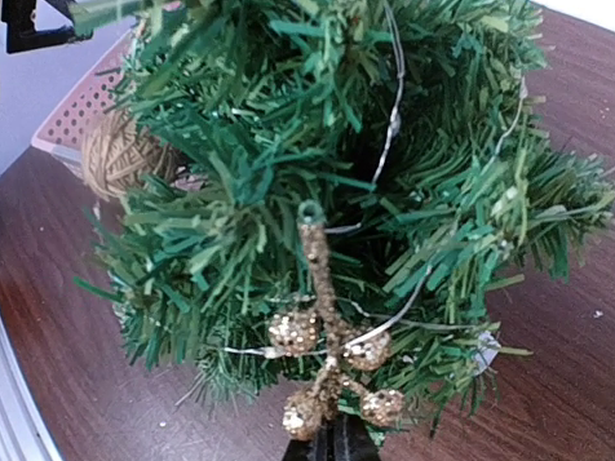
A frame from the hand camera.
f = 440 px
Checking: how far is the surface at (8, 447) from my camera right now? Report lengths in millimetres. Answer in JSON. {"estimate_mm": 318}
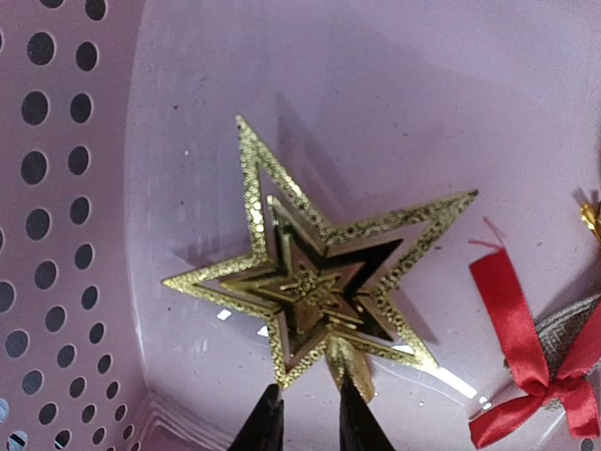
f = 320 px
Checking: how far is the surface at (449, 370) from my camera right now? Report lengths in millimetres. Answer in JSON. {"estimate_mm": 92}
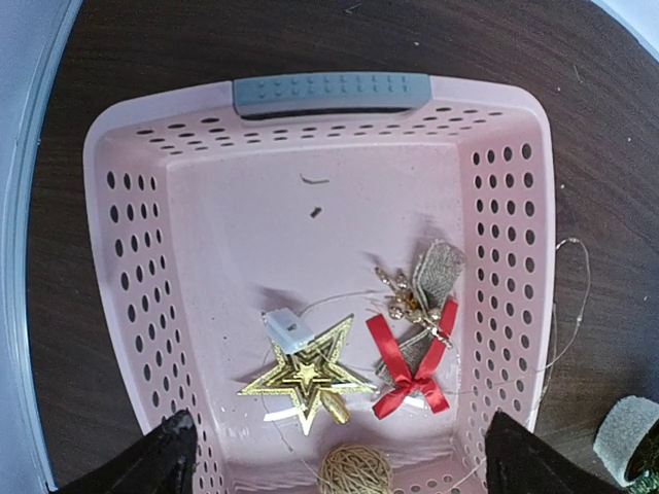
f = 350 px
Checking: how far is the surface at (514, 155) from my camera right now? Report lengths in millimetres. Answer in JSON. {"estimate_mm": 163}
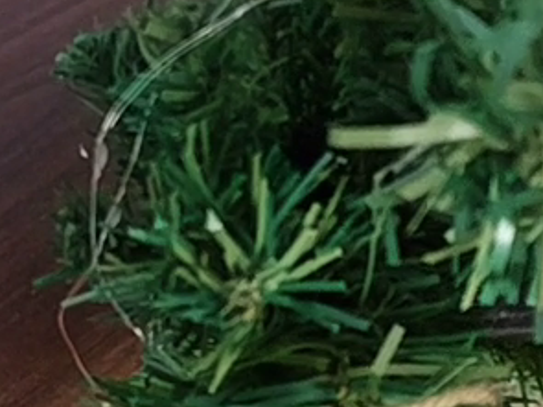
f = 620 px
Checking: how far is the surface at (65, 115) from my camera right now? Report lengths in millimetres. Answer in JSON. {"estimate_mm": 338}
